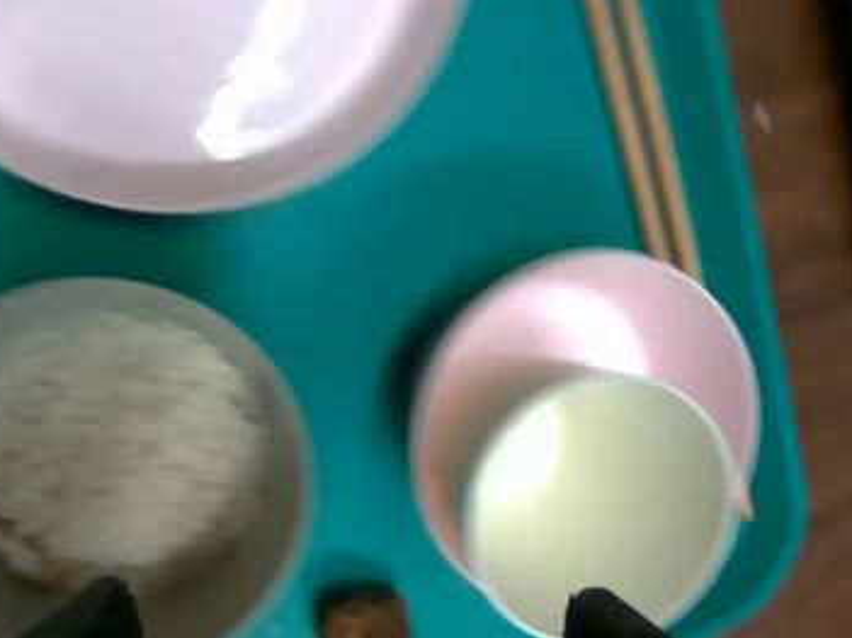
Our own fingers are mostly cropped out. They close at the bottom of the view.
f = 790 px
### What horizontal-and-vertical displacement aligns the gripper with the white plate @ x=171, y=49? Roughly is fine. Use a full sentence.
For a straight-on approach to the white plate @ x=171, y=49, shift the end effector 6 cm left and 5 cm up.

### how much further does the gripper need to advance to be level with the white plate @ x=171, y=49
Roughly is fine. Use a full sentence.
Ignoring sideways offset, the white plate @ x=171, y=49 is ahead of the fingertips along the approach axis by 19 cm.

